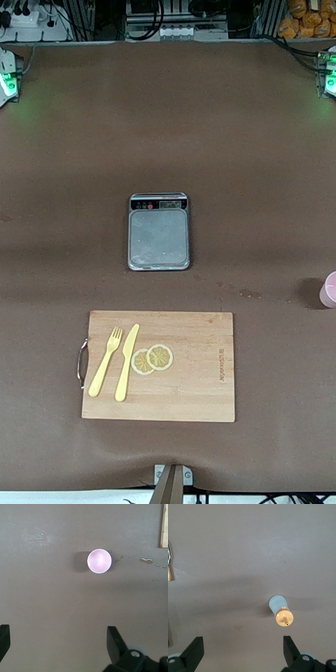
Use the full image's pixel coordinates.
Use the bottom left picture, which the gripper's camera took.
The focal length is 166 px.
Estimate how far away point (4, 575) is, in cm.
60.9
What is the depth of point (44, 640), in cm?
65.1
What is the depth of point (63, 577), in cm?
61.2
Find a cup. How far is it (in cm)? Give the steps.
Location: (99, 561)
Endpoints: (87, 561), (111, 561)
Span in the image = 111 - 87 = 24 px
Real span ≈ 8.3 cm
Depth = focal length * real span / span in the image = 166 * 8.3 / 24 = 57.4 cm
